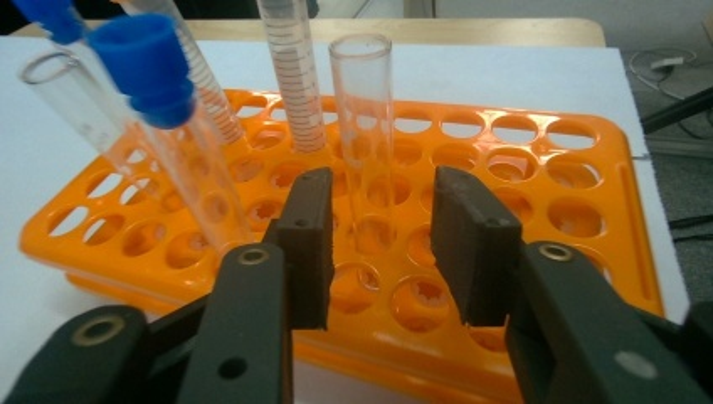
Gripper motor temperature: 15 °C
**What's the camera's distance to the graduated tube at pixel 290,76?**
0.141 meters.

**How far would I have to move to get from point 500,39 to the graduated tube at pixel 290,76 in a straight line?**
0.281 meters.

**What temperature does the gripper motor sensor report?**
15 °C

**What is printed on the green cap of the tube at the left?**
The cap is blue, not green.

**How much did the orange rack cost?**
I can't tell its price from the photo.

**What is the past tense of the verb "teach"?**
Taught

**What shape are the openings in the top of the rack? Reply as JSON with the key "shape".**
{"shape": "round"}

